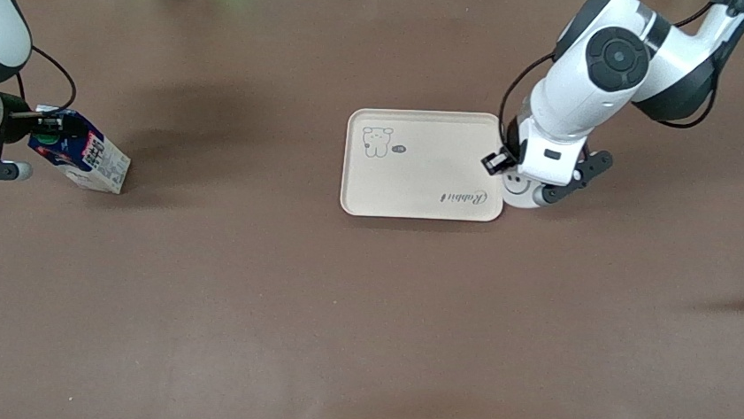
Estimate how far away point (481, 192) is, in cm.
110.5
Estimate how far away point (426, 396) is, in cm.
98.3
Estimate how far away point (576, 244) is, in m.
1.067
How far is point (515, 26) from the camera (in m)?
1.242
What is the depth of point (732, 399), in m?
0.977
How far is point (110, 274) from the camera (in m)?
1.072
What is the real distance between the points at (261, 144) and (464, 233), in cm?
43.6
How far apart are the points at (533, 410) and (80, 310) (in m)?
0.814
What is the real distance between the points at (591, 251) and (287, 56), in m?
0.722
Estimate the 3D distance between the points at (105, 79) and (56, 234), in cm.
33.1
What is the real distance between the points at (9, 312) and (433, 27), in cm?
96.6
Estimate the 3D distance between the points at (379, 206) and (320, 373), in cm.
31.1
